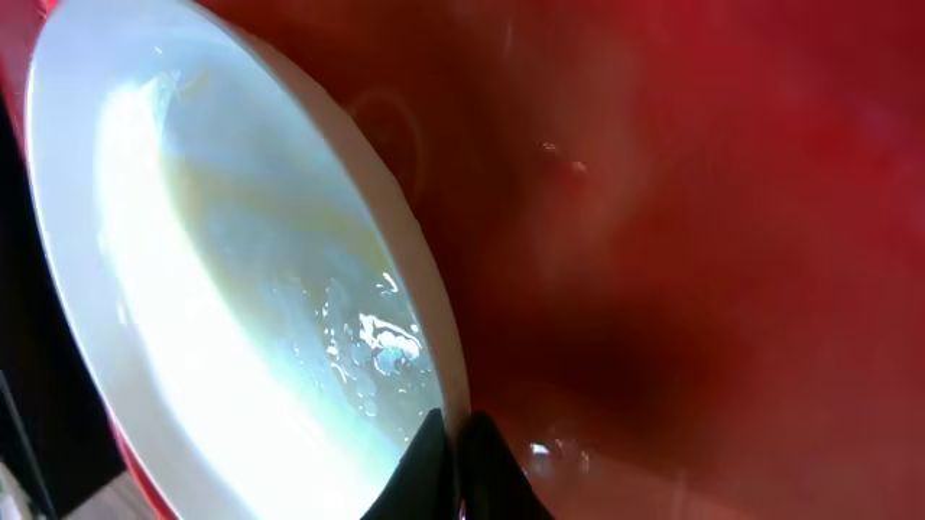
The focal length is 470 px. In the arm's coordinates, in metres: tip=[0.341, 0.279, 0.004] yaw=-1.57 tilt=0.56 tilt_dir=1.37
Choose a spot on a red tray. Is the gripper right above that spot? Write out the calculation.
Red tray: at (694, 217)
Spot straight below the gripper: (481, 405)
Offset right in the image: about 0.035 m
Offset up in the image: about 0.046 m
Image right, in the arm's axes = (cos(yaw), sin(yaw)) = (cos(-1.57), sin(-1.57)) = (0.001, -1.000)
Image up, in the arm's axes = (-sin(yaw), cos(yaw)) = (1.000, 0.001)
Move = offset right * image right + offset up * image up = 0.035 * (0.001, -1.000) + 0.046 * (1.000, 0.001) = (0.046, -0.035) m
New position = tip + move = (0.341, 0.279) + (0.046, -0.035) = (0.387, 0.244) m
Length of the move = sqrt(0.046^2 + (-0.035)^2) = 0.058 m
Lined up (within 0.02 m)? 0.058 >= 0.02, so no
